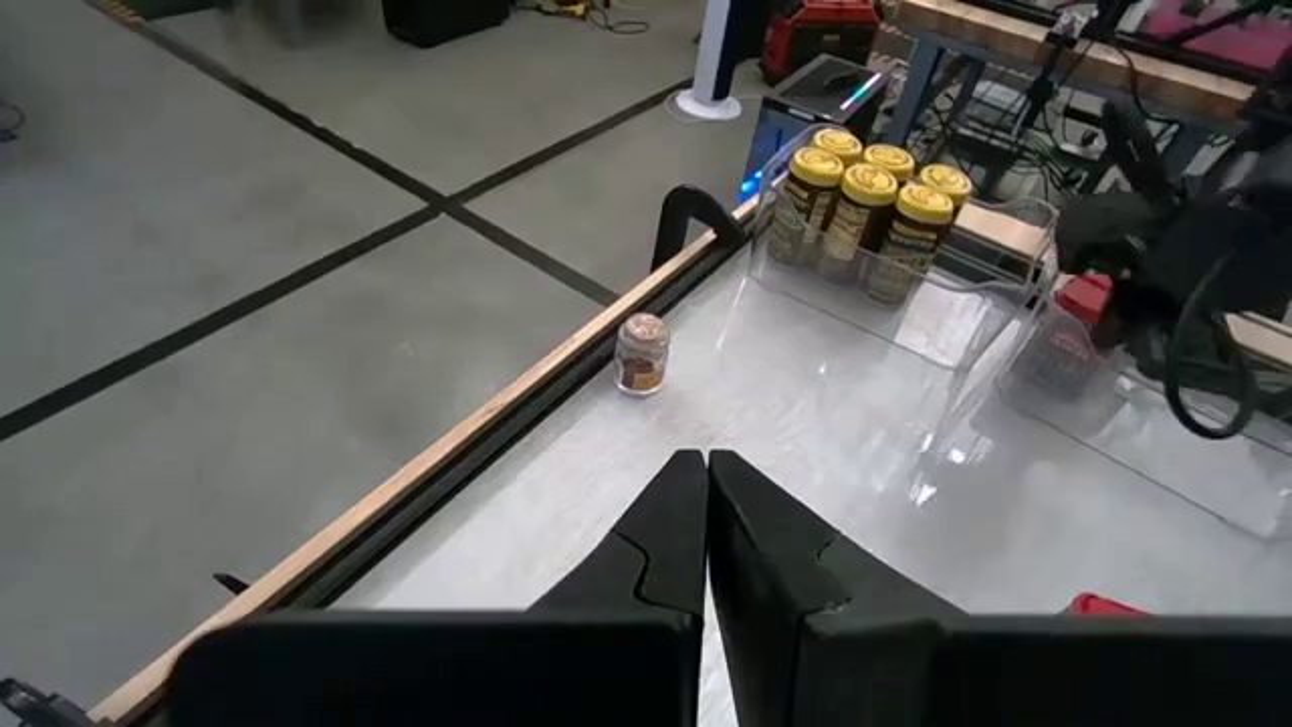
Planning a pinch grasp on the yellow-lidded seasoning jar at (863, 209): how wide is it in centimeters? Leave out the unit. -> 4.9
Check the length of the yellow-lidded seasoning jar at (863, 209). (Unit: centimeters) Leave out the unit. -> 11.1
What's the camera's distance to the yellow-lidded seasoning jar at (863, 209) in centimeters? Leave out the unit. -> 59.0
